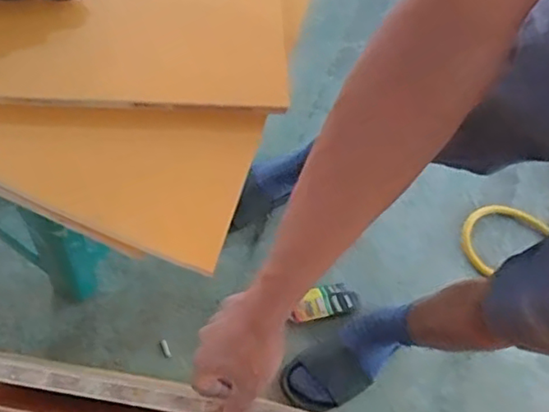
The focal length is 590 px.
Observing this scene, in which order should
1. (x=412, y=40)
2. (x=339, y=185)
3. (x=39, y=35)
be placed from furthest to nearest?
(x=39, y=35) → (x=339, y=185) → (x=412, y=40)

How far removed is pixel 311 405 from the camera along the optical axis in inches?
43.78

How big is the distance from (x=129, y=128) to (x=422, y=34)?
380mm

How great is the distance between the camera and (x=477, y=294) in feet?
2.688

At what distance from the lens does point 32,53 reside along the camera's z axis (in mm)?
621

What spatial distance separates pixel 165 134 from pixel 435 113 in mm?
335

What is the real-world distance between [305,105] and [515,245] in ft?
1.631

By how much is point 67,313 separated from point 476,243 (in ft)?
2.686

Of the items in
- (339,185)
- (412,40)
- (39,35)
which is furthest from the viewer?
(39,35)

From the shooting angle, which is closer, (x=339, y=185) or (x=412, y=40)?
(x=412, y=40)

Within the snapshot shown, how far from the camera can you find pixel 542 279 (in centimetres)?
67.0

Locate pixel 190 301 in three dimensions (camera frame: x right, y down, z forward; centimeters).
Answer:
(-16.5, 17.8, 112.1)

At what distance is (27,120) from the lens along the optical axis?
0.607m

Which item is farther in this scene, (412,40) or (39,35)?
(39,35)

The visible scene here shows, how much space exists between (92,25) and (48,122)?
0.135 metres

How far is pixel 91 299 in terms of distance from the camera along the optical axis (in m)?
1.063

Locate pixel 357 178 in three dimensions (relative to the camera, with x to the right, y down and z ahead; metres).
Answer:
(0.055, -0.021, 0.425)

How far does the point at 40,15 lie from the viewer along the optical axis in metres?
0.644

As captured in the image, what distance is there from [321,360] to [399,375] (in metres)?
0.221

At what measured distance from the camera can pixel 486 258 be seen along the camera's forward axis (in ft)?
4.113

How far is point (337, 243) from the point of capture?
1.524 feet

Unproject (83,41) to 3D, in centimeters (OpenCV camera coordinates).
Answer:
(-22.6, -19.4, 65.4)

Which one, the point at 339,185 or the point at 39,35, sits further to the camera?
the point at 39,35
